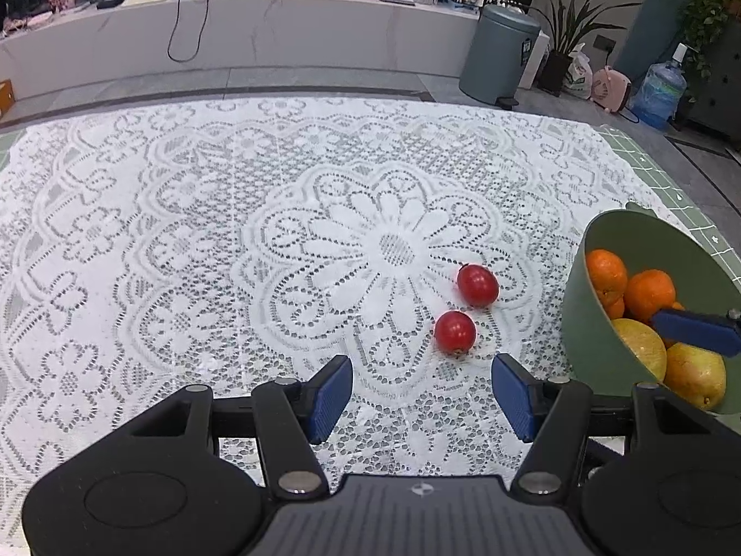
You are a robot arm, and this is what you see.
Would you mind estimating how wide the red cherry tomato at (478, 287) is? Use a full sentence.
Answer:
Edge to edge, the red cherry tomato at (478, 287) spans 3.2 centimetres.
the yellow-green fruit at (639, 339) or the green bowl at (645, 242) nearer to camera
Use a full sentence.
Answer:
Between the yellow-green fruit at (639, 339) and the green bowl at (645, 242), the one closer to the camera is the yellow-green fruit.
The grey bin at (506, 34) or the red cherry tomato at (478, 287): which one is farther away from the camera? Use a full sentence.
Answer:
Between the grey bin at (506, 34) and the red cherry tomato at (478, 287), the object deeper in the scene is the grey bin.
